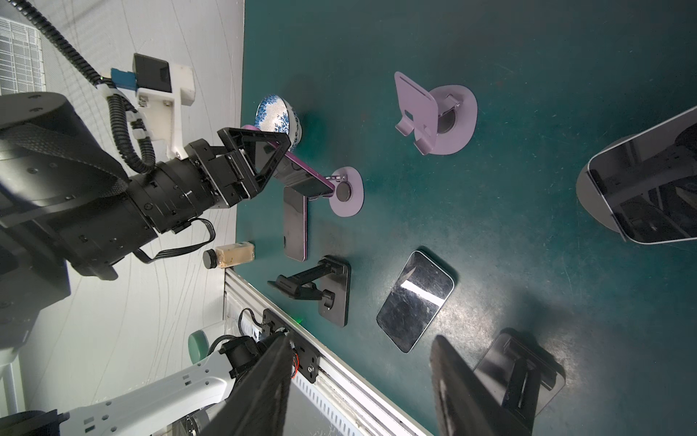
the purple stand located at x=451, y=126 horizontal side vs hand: right
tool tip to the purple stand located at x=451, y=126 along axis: 27.6 centimeters
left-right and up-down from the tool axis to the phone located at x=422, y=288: right: 9.2 centimeters and down: 16.2 centimeters
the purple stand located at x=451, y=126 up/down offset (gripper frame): up: 3.8 centimeters
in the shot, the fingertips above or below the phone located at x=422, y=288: below
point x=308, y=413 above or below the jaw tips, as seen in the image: below
